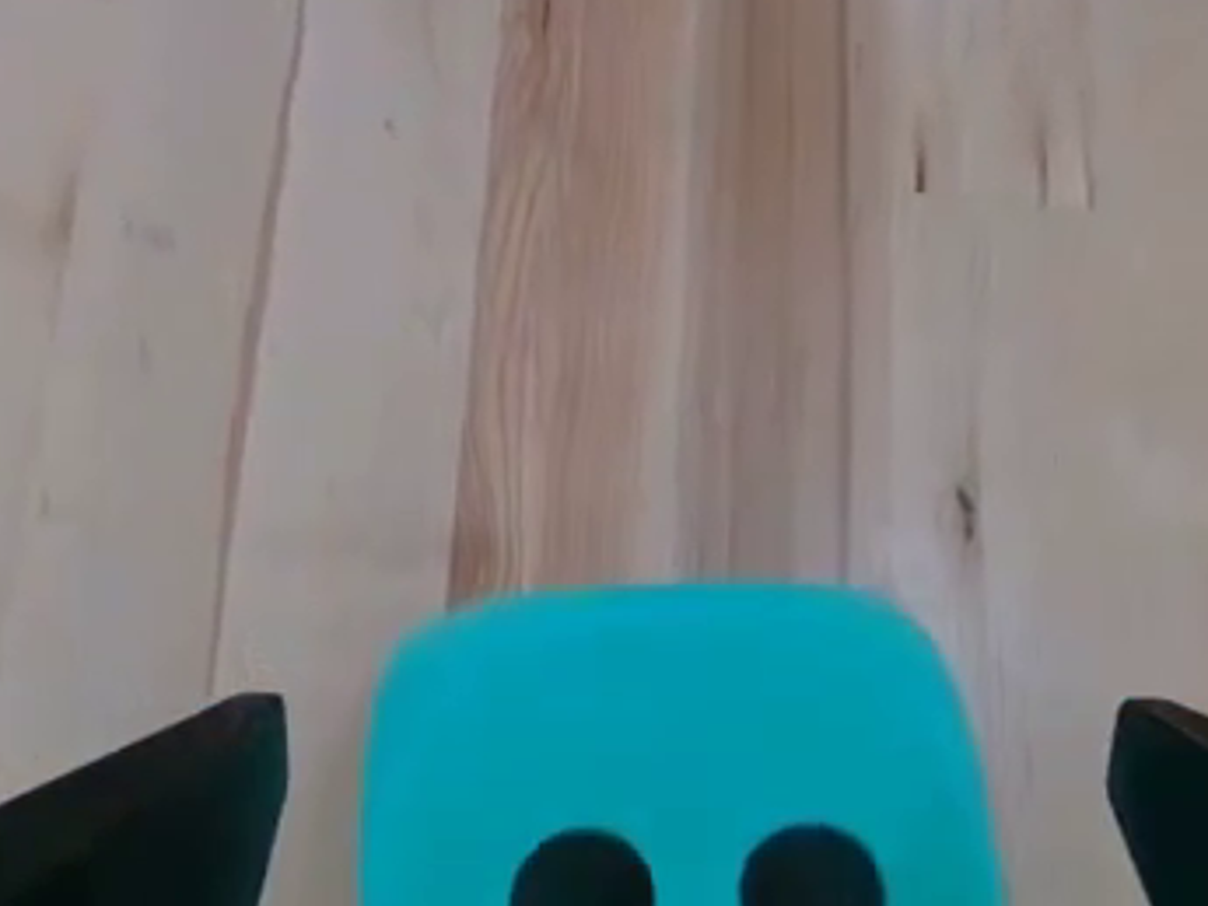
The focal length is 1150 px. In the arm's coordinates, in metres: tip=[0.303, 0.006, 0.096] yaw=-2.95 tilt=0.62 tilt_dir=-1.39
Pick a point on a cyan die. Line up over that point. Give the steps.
Cyan die: pixel (684, 876)
Where the gripper would land: (686, 763)
Error right in the image ≈ -0.001 m
Error up in the image ≈ -0.013 m
Image right, in the arm's axes = (cos(yaw), sin(yaw)) = (cos(-2.95), sin(-2.95)) = (-0.982, -0.190)
Image up, in the arm's axes = (-sin(yaw), cos(yaw)) = (0.190, -0.982)
Move = error right · image right + error up · image up = -0.001 · (-0.982, -0.190) + (-0.013) · (0.190, -0.982) = (-0.001, 0.013) m
New position = tip + move = (0.303, 0.006) + (-0.001, 0.013) = (0.302, 0.019) m
Length of the move = √((-0.001)² + 0.013²) = 0.013 m
Already lined up (within 0.02 m)? 0.013 < 0.02, so yes
